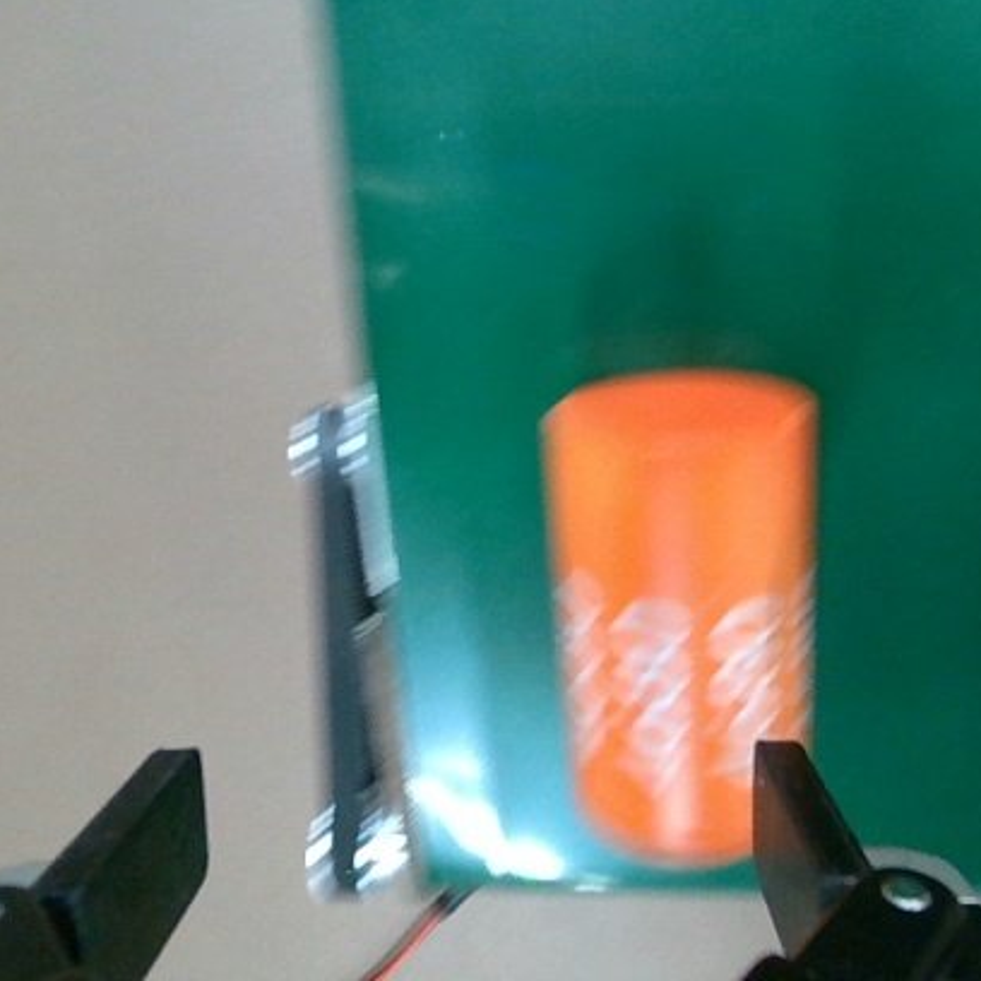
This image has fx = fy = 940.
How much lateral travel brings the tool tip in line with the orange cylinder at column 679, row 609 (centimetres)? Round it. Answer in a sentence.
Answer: The lateral shift required before the jaws line up with the orange cylinder at column 679, row 609 is 3 centimetres to the right.
